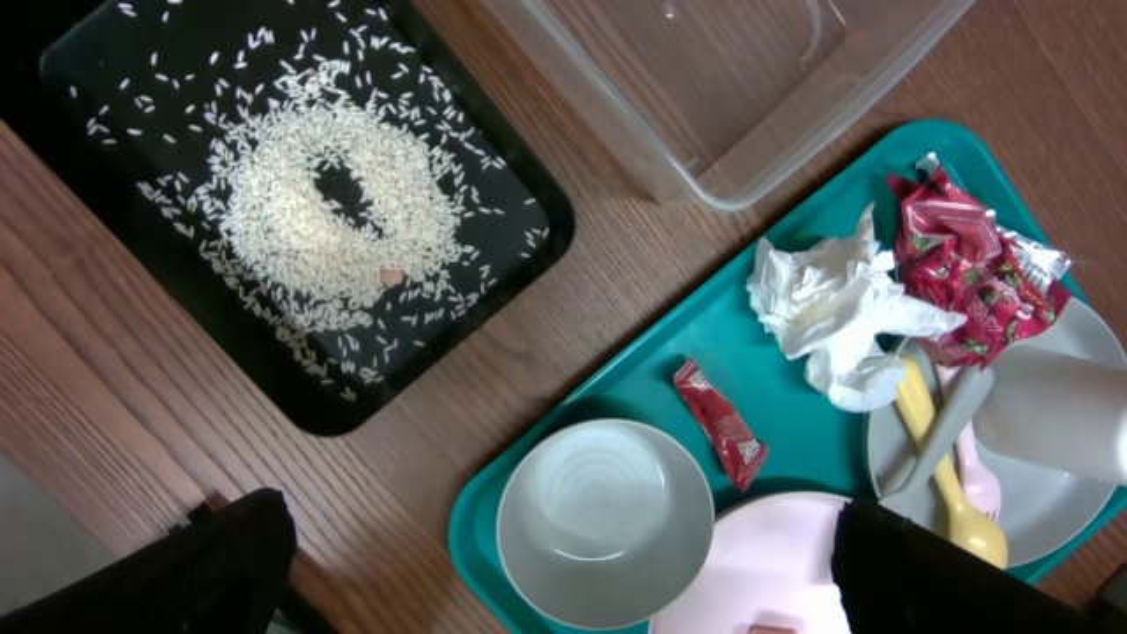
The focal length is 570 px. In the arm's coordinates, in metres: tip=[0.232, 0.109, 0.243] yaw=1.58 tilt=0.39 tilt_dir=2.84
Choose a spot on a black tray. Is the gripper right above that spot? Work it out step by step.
Black tray: pixel (509, 238)
Spot straight below the gripper: (511, 338)
Gap right in the image ≈ -0.001 m
Gap up in the image ≈ 0.059 m
Image right, in the arm's axes = (cos(yaw), sin(yaw)) = (cos(1.58), sin(1.58)) = (-0.009, 1.000)
Image up, in the arm's axes = (-sin(yaw), cos(yaw)) = (-1.000, -0.009)
Move = gap right × image right + gap up × image up = -0.001 × (-0.009, 1.000) + 0.059 × (-1.000, -0.009) = (-0.059, -0.002) m
New position = tip + move = (0.232, 0.109) + (-0.059, -0.002) = (0.173, 0.107) m
Distance to move = √((-0.059)² + (-0.002)²) = 0.059 m
Lined up (within 0.02 m)? 0.059 ≥ 0.02, so no
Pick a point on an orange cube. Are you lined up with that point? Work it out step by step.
Orange cube: pixel (388, 275)
Spot straight below the gripper: (511, 338)
Gap right in the image ≈ -0.071 m
Gap up in the image ≈ 0.037 m
Image right, in the arm's axes = (cos(yaw), sin(yaw)) = (cos(1.58), sin(1.58)) = (-0.009, 1.000)
Image up, in the arm's axes = (-sin(yaw), cos(yaw)) = (-1.000, -0.009)
Move = gap right × image right + gap up × image up = -0.071 × (-0.009, 1.000) + 0.037 × (-1.000, -0.009) = (-0.036, -0.071) m
New position = tip + move = (0.232, 0.109) + (-0.036, -0.071) = (0.196, 0.038) m
Distance to move = √((-0.036)² + (-0.071)²) = 0.080 m
Lined up (within 0.02 m)? 0.080 ≥ 0.02, so no
